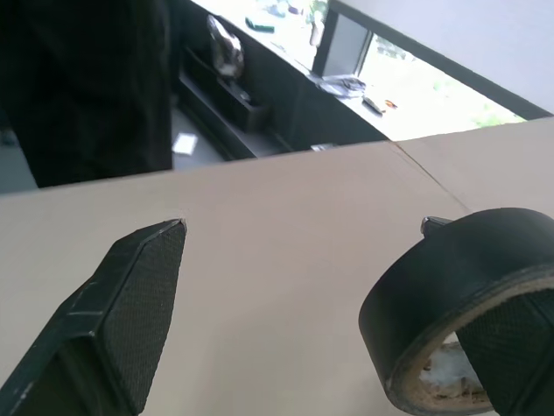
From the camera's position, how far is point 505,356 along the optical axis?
69mm

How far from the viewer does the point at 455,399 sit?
0.094m

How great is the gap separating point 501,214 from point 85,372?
0.296 feet

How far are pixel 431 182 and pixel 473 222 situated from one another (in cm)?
22.4

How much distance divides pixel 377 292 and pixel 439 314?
19 millimetres

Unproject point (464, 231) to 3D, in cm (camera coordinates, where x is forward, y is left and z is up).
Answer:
(7.7, -4.2, -0.5)

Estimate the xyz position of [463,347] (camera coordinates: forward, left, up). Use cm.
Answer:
(8.0, -4.4, -3.3)

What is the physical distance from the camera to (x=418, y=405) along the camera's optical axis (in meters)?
0.090

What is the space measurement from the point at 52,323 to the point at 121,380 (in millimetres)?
16

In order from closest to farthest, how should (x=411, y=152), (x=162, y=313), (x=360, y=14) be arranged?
(x=162, y=313), (x=411, y=152), (x=360, y=14)

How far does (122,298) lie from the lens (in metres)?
0.063

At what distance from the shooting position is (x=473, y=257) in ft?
0.235

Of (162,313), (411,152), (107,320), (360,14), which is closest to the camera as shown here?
(107,320)

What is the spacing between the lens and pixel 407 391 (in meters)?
0.085

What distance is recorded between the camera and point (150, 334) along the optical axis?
0.241 feet

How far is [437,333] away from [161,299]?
0.204 ft

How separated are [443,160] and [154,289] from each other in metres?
0.298

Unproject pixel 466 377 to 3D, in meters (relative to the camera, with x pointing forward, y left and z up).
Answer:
(0.095, -0.053, -0.047)

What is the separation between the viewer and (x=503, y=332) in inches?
2.73

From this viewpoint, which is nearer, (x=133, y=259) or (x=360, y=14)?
(x=133, y=259)

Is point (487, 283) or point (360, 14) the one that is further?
point (360, 14)

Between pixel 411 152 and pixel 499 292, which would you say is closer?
pixel 499 292

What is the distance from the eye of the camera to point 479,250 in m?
0.072
